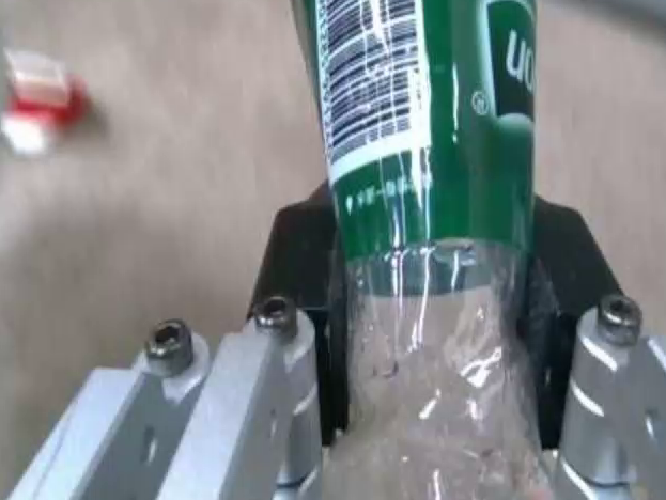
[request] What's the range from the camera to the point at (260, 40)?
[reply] About 63.2 cm.
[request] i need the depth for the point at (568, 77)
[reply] About 58.7 cm.
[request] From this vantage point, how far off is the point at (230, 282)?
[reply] About 45.2 cm.
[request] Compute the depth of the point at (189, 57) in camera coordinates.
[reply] About 61.5 cm.
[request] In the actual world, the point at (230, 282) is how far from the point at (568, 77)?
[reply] About 42.3 cm.
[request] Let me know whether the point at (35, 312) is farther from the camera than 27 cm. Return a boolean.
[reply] True
